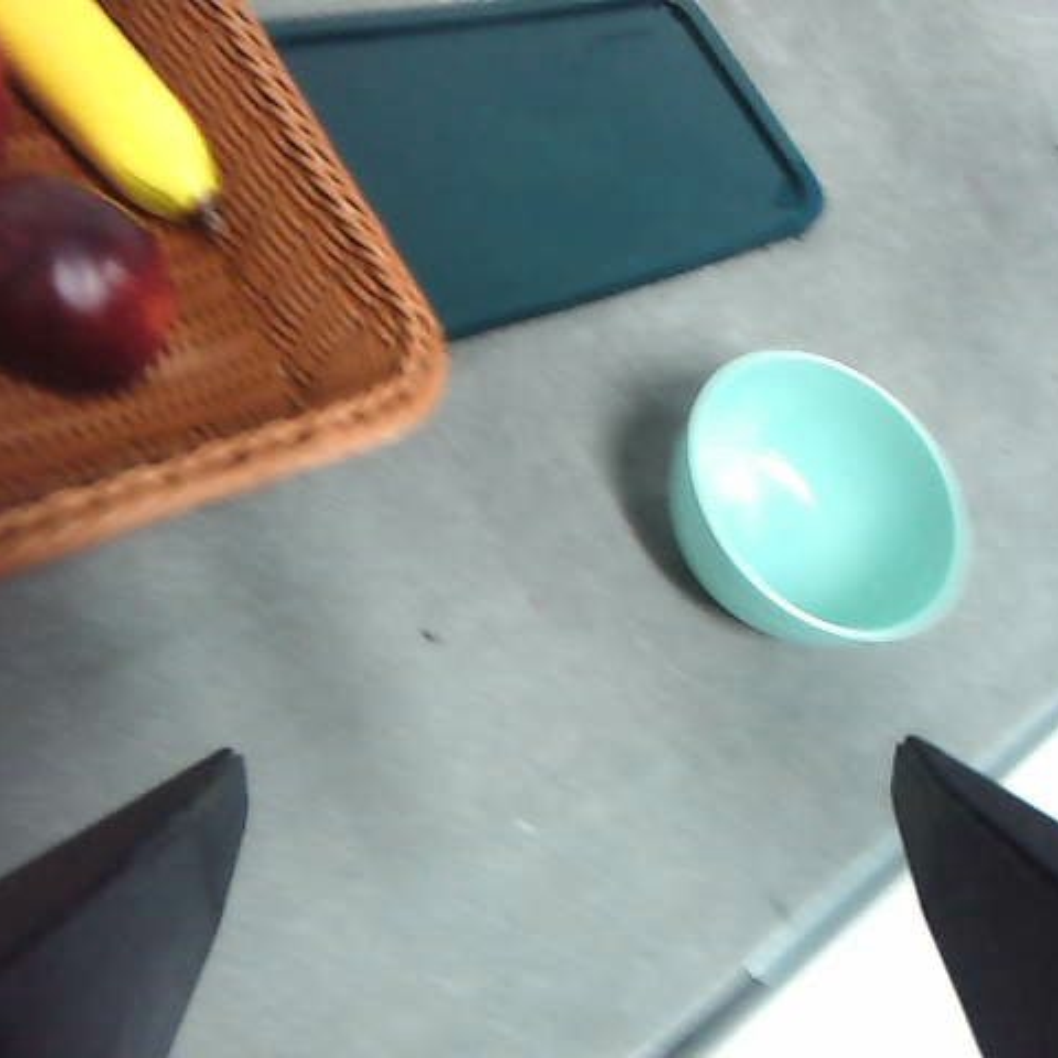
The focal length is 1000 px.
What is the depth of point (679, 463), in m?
0.380
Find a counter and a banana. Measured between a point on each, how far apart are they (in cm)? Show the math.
Counter: pixel (512, 728), depth ≈ 35.5 cm
Banana: pixel (102, 95), depth ≈ 33.6 cm
Gap across the image ≈ 25.5 cm
Depth gap = 35.5 - 33.6 = 1.9 cm
Total distance = √(gap across the image² + depth gap²) = √(25.5² + 1.9²) = 25.6 cm
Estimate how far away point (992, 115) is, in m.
0.637
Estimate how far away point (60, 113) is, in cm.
34.0
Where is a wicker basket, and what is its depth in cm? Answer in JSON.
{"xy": [292, 329], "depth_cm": 36.3}
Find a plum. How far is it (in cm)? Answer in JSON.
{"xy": [58, 281], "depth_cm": 28.8}
